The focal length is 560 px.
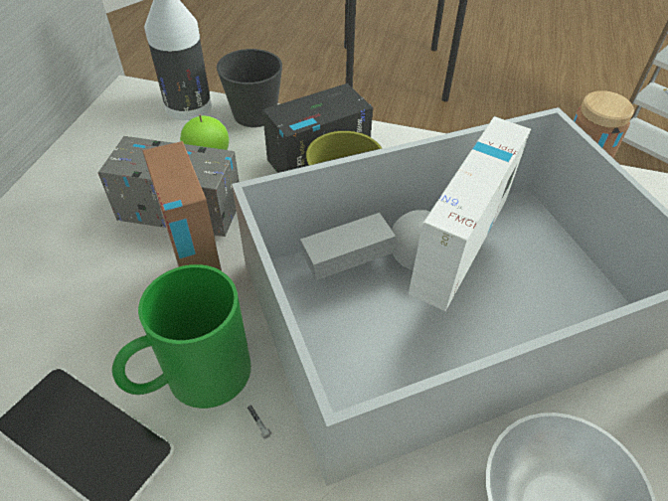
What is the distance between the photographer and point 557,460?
481mm

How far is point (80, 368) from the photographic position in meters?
0.546

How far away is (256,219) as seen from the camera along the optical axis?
0.578m

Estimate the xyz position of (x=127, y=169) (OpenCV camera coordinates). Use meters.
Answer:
(-0.224, -0.088, 0.621)

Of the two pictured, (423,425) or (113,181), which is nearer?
(423,425)

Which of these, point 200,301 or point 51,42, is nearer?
point 200,301

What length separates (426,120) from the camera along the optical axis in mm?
2108

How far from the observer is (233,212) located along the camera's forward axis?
674mm

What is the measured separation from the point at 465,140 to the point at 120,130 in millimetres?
475

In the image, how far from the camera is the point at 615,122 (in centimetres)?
64.8

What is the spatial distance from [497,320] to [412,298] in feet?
0.301

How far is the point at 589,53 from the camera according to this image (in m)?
2.457

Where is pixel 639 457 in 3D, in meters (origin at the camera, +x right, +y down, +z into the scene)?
(0.272, 0.185, 0.491)

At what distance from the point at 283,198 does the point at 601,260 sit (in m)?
0.362

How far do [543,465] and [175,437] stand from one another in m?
0.323

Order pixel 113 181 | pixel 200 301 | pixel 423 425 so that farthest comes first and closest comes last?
pixel 113 181, pixel 200 301, pixel 423 425

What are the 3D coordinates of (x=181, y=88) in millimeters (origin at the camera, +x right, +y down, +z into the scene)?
(-206, -218, 766)

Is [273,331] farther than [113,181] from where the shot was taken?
No

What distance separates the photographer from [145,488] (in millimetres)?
469

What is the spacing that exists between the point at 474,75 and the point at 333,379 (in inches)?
81.24

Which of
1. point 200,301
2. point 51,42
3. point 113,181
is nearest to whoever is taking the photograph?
point 200,301

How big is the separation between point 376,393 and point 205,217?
8.86 inches

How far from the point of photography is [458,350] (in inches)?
21.99
